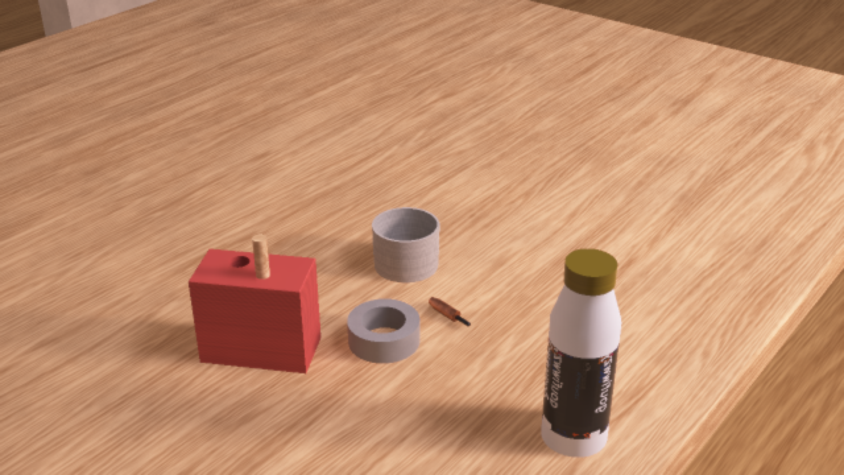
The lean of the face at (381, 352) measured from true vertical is 0°.
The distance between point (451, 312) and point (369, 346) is 0.08 m.
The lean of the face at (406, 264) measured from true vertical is 2°.
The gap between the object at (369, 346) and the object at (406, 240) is 0.05 m.
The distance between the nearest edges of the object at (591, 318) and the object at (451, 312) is 0.11 m.
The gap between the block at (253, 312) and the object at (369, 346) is 0.02 m.
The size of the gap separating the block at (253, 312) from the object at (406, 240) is 0.09 m.
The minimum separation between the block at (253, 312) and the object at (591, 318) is 0.17 m.
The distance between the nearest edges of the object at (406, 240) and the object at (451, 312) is 0.03 m.
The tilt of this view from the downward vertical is 58°.
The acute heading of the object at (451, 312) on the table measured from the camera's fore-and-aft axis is 41°.
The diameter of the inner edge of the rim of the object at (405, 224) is 0.05 m.
